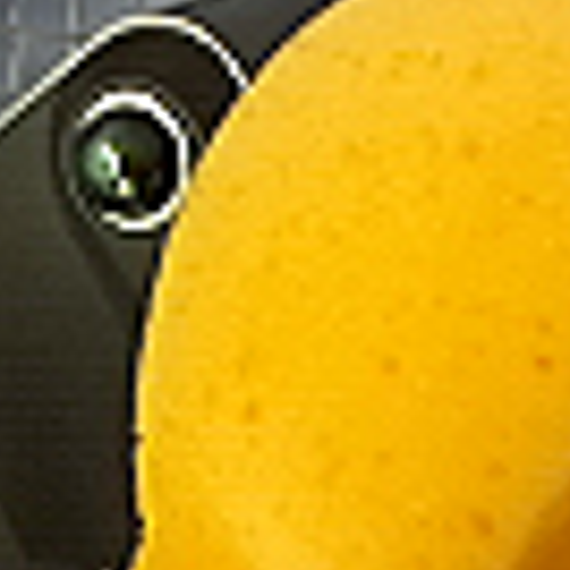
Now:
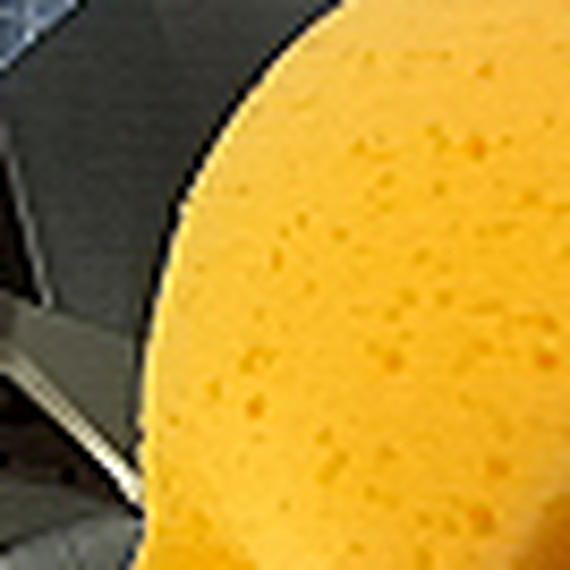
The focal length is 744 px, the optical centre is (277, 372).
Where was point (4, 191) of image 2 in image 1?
out of view
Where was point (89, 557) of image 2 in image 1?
out of view
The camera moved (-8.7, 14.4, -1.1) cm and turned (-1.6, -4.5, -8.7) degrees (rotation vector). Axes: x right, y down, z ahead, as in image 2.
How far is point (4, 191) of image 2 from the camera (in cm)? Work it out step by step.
Same point in image 1: out of view, so can't triangulate
Estimated depth ≈ 52.1 cm
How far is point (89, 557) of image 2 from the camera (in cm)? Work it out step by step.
Same point in image 1: out of view, so can't triangulate
Estimated depth ≈ 38.8 cm
